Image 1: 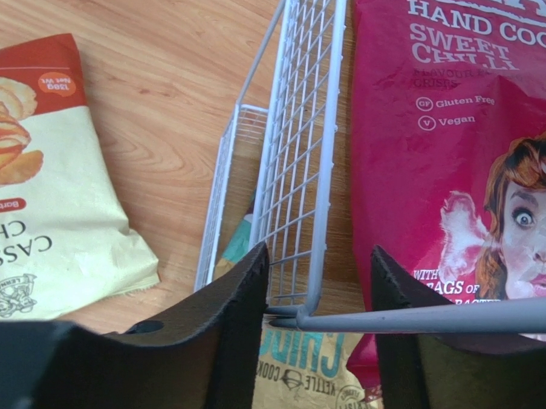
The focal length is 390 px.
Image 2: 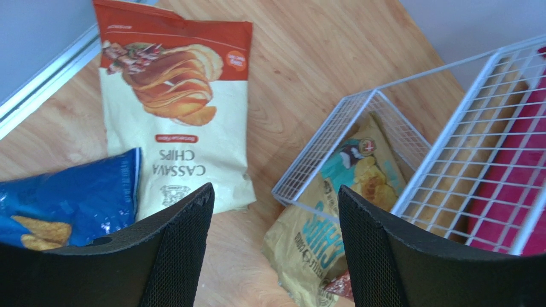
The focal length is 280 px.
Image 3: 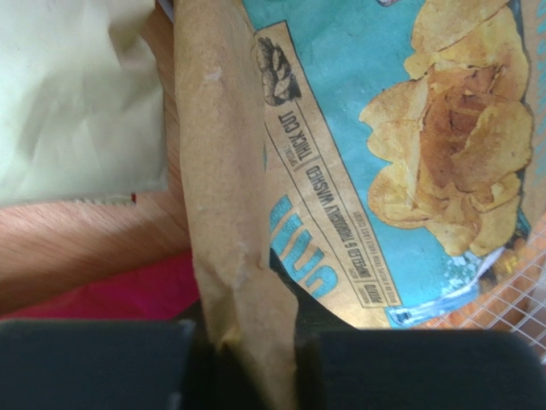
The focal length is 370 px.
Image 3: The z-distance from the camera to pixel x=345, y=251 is 7.8 inches.
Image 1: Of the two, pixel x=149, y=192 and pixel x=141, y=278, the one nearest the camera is pixel x=141, y=278.
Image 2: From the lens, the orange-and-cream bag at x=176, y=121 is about 11.8 inches away.
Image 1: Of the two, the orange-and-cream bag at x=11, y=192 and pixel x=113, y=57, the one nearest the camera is the orange-and-cream bag at x=11, y=192.
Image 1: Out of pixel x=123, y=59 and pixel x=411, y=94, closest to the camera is pixel x=411, y=94.
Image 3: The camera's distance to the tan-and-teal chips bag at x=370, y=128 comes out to 7.1 inches.
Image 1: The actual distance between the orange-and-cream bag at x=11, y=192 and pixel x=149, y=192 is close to 4.9 inches.
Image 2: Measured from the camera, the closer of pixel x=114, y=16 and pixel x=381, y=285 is pixel x=381, y=285.
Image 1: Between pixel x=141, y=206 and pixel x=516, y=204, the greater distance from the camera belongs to pixel x=141, y=206.
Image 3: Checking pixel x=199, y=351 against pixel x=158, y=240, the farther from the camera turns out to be pixel x=158, y=240.
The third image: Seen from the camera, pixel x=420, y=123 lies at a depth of 7.4 inches.
